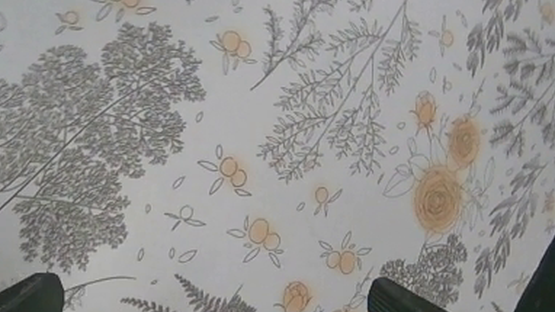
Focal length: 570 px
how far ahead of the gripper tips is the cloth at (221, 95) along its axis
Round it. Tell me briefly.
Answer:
The axial distance from the jaws to the cloth at (221, 95) is 14cm.
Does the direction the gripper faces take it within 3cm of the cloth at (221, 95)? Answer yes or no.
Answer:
no
